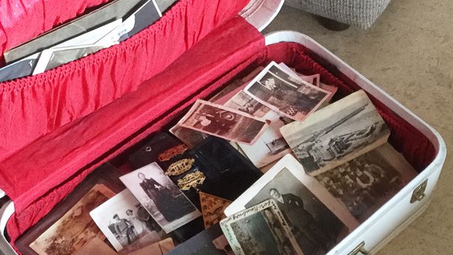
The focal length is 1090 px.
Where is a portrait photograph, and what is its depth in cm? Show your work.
Position in the image: (300, 206)
Edge pixels: (259, 179), (343, 237)
Size in pixels = sqrt((343 - 259)**2 + (237 - 179)**2) = 102 px
Real size ~ 11.8 cm
Depth = focal length * real size / size in pixels = 1090 * 11.8 / 102 = 126.1 cm
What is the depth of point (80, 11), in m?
1.145
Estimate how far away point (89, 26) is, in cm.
115.7
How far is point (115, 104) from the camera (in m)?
1.287
